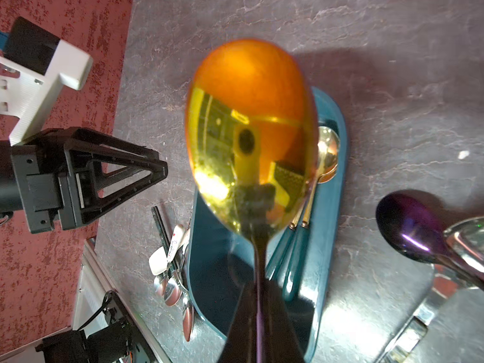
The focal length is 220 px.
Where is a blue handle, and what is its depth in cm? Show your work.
Pixel: (300, 243)
Opposite edges: (287, 300), (305, 227)
Apparent size = sqrt((305 - 287)**2 + (300 - 227)**2) = 75 px
Physical size ~ 8.3 cm
Depth = focal length * physical size / apparent size = 220 * 8.3 / 75 = 24.3 cm
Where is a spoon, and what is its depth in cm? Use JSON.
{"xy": [409, 228], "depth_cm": 18.0}
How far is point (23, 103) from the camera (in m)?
0.171
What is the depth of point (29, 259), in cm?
54.8
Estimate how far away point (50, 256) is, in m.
0.583
